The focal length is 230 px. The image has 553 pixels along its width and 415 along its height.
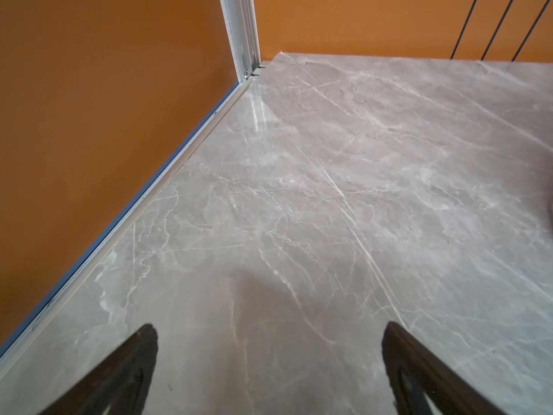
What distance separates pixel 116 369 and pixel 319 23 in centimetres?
46.5

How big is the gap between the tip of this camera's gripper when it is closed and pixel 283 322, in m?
0.07

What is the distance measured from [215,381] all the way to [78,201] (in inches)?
8.78

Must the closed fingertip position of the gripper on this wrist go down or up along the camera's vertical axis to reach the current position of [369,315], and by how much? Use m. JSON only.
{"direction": "down", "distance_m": 0.019}

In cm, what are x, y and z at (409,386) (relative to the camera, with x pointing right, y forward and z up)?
(4.8, 8.6, -6.0)

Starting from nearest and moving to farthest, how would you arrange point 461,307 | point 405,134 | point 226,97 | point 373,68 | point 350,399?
point 350,399 < point 461,307 < point 405,134 < point 373,68 < point 226,97

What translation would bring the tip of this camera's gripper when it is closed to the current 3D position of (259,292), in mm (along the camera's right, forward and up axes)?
(-11, 79, -11)

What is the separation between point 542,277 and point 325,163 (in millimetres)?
175

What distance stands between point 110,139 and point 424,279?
0.33m

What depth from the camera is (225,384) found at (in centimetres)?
14.4

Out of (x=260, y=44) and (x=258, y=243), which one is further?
(x=260, y=44)

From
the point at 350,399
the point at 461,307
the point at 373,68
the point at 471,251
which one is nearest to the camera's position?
the point at 350,399

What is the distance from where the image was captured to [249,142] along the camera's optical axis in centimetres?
28.0

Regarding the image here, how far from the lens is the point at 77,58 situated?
21.2 centimetres

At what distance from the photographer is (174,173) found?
10.35 inches

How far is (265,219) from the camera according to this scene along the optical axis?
0.21 metres

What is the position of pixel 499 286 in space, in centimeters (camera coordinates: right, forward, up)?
(14.9, 16.0, -5.0)

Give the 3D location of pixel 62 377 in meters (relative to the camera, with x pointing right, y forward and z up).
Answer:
(-0.146, 0.155, -0.108)

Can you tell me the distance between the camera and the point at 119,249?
0.689 feet

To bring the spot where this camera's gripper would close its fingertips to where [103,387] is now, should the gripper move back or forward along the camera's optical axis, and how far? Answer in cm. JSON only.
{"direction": "back", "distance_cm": 3.4}

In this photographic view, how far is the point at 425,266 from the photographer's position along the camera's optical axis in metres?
0.17

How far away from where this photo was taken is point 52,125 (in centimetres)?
20.6

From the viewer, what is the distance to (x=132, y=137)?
0.28 m

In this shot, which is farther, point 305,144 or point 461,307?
point 305,144

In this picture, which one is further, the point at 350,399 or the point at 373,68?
the point at 373,68

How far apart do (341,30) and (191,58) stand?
0.24 meters
